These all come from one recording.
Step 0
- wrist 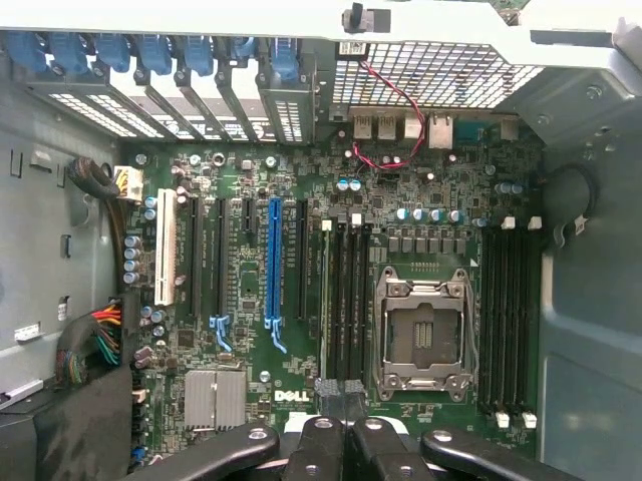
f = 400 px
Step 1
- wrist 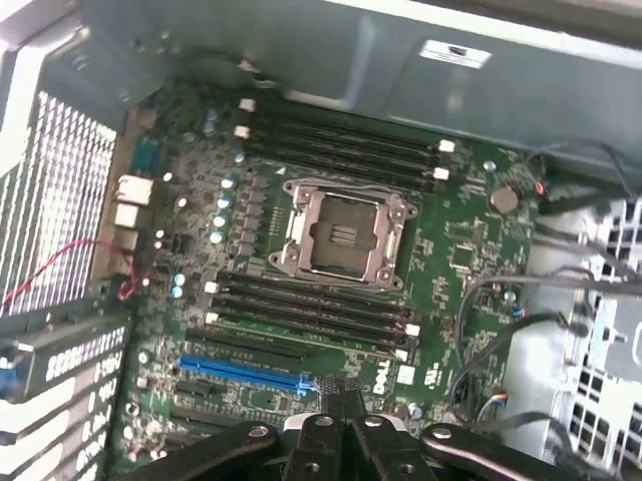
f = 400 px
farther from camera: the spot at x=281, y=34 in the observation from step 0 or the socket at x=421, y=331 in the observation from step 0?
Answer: socket at x=421, y=331 in the observation from step 0
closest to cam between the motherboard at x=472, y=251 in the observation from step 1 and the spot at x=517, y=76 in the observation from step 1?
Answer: spot at x=517, y=76 in the observation from step 1
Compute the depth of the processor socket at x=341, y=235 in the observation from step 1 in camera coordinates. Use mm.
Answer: 296
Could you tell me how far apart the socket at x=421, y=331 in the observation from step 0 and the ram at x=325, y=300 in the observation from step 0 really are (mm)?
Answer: 78
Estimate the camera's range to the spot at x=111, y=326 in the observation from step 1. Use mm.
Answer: 265
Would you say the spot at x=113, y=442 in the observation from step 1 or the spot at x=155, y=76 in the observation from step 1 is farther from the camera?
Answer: spot at x=113, y=442 in the observation from step 1
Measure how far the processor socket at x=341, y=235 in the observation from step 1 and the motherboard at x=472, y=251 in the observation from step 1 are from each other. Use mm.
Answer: 101
